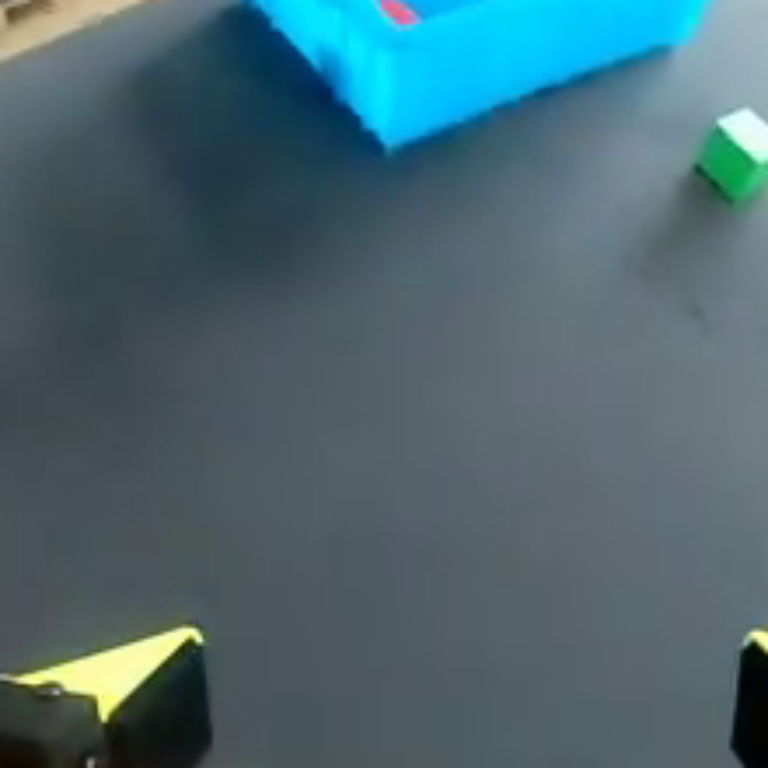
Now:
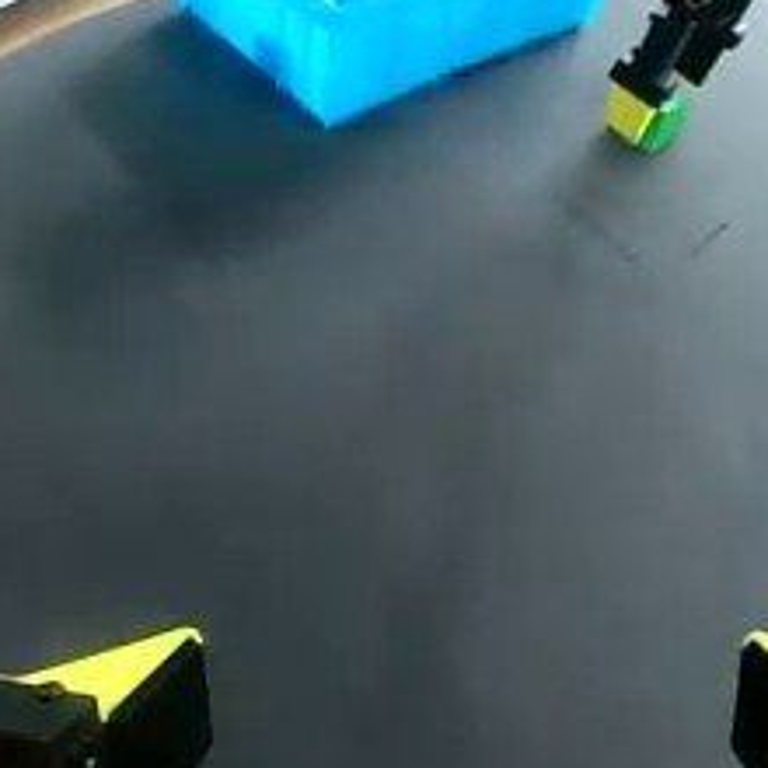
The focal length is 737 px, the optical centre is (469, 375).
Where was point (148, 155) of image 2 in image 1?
[202, 162]
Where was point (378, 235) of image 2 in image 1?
[436, 272]
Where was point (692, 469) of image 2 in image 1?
[733, 554]
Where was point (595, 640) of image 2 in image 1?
[607, 725]
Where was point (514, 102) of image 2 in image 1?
[597, 127]
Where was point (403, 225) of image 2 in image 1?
[463, 262]
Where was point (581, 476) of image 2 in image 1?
[617, 555]
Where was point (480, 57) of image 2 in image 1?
[561, 71]
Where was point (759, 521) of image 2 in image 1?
out of view
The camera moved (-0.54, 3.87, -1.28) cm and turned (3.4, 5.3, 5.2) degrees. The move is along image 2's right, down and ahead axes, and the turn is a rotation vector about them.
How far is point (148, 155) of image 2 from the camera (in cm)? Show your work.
Match in image 1: (202, 162)
Lens distortion: too large to triangulate
Depth by eye ≈ 32.0 cm
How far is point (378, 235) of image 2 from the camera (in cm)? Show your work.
Match in image 1: (436, 272)
Lens distortion: small
Without the rotation = (436, 272) rotated by (-3.4, -5.3, -5.2) degrees = (360, 322)
Parallax in y = 322 - 235 = 87 px
Pixels from centre = 322 - 375 = -53 px
Depth = (focal length · move down - pixels from centre · move ahead) / parallax = (737 · 3.87 - (-53) · (-1.28)) / 87 = (2852.19 - 67.84) / 87 = 2784.35 / 87 = 32.0 cm
